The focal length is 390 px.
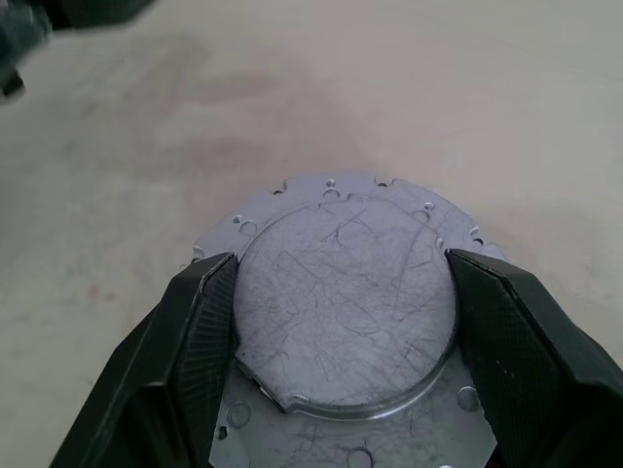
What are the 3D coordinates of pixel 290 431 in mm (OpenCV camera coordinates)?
(-3, 40, 78)

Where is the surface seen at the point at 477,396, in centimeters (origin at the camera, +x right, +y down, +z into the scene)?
(3.6, 3.4, 8.1)

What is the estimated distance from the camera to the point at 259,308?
0.09m

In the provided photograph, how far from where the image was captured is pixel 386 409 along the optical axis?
7.8cm

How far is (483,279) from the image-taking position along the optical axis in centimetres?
8.0

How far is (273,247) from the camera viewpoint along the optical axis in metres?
0.10

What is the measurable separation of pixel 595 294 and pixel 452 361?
6.7 cm

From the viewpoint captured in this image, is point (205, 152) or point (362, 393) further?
point (205, 152)

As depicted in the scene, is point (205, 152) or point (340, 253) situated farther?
point (205, 152)

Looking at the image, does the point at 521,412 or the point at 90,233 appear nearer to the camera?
the point at 521,412

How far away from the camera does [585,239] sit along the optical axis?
131 millimetres

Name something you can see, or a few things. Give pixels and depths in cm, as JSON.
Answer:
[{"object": "lid", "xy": [340, 301], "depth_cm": 9.1}]

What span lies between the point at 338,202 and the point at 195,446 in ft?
0.23

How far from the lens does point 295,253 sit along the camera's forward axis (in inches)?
3.95

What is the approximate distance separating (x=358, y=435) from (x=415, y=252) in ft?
0.15

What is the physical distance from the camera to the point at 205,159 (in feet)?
0.68

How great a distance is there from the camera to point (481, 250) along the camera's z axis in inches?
4.08

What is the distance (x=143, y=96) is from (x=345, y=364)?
0.25 meters
